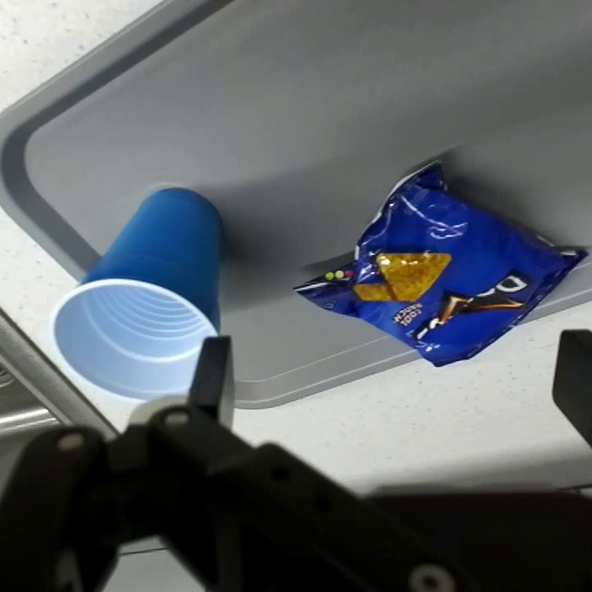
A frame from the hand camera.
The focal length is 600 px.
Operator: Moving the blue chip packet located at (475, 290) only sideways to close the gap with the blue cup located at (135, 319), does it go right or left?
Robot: Left.
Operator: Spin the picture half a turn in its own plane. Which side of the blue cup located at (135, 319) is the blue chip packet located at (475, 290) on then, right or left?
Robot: Left.
